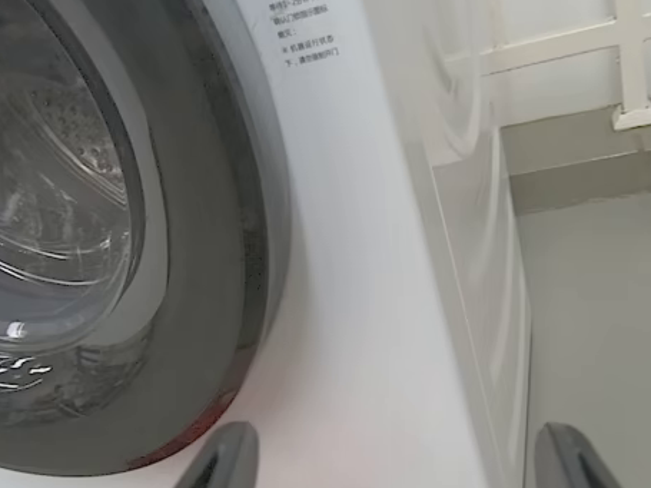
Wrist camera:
**Question:** Find the depth of the white washing machine @ <375, 288>. Measure in centimetres. Return JSON.
**Answer:** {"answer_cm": 46.7}

**Question:** What's the range from the camera to the white railing @ <633, 3> in centimetres? Return JSON.
**Answer:** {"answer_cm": 127.9}

**Question:** Along the viewing direction, how far away is the surface at <432, 291> in centimetres? Return JSON.
**Answer:** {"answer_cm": 45.9}

